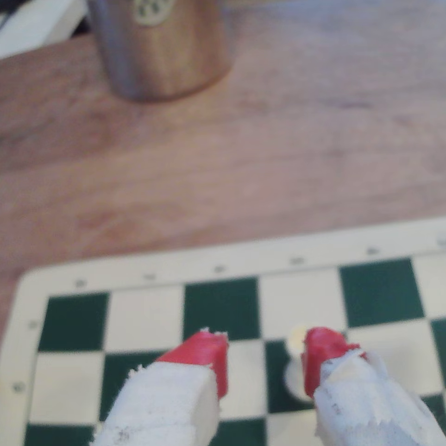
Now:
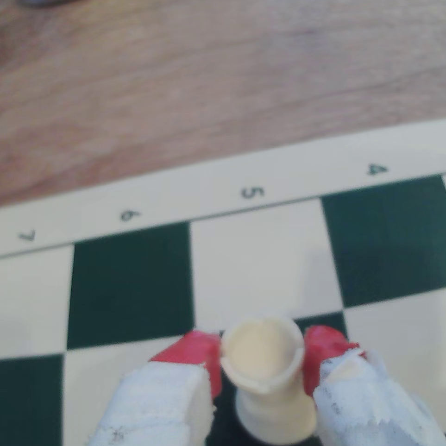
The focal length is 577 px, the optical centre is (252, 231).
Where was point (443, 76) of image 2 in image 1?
[423, 190]
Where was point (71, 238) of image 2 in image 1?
[181, 280]
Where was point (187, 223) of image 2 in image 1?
[257, 277]
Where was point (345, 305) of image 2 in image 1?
[348, 328]
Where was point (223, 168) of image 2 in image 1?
[279, 245]
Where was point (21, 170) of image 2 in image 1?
[139, 232]
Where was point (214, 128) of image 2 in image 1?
[273, 218]
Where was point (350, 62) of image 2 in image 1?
[363, 178]
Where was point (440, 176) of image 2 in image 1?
[410, 257]
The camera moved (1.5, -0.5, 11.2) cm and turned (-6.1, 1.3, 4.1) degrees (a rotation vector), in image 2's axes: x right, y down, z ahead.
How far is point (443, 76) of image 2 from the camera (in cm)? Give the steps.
In image 1: (423, 190)
Lens distortion: too large to triangulate
Depth ≈ 18.8 cm
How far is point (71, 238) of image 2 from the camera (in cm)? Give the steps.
In image 1: (181, 280)
Lens distortion: too large to triangulate
Depth ≈ 17.0 cm
